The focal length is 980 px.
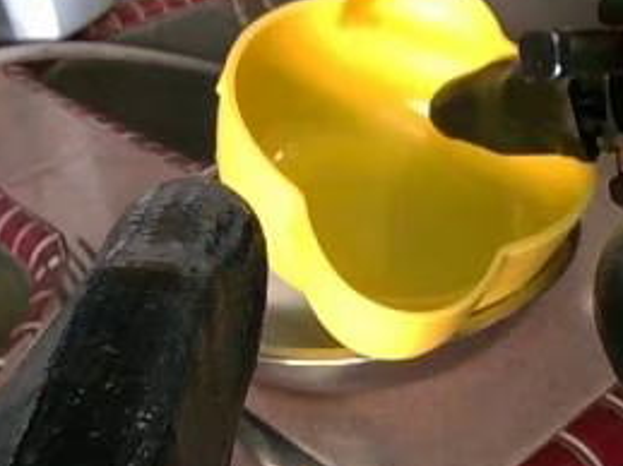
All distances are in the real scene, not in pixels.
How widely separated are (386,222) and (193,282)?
22.4 cm

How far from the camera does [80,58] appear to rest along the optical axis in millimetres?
636

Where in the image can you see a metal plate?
(309, 332)

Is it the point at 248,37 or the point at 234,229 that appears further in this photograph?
the point at 248,37

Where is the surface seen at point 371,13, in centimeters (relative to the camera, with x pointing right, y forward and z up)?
(2.0, 32.2, 7.4)

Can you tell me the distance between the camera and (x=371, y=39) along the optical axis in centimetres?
32.6

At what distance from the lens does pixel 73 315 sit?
74 mm

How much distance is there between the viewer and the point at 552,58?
0.825 feet

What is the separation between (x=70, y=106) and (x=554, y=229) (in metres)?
0.333

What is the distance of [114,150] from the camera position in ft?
1.537

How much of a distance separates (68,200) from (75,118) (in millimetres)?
97

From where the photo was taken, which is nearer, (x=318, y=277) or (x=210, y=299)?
(x=210, y=299)

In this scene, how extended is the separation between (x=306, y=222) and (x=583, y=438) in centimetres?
9.4

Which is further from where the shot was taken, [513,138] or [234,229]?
[513,138]

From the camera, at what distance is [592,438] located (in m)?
0.261

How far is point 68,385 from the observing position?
67mm

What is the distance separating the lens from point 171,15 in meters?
0.686

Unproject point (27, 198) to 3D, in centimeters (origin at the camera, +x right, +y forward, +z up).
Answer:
(-12.6, 43.9, 1.6)
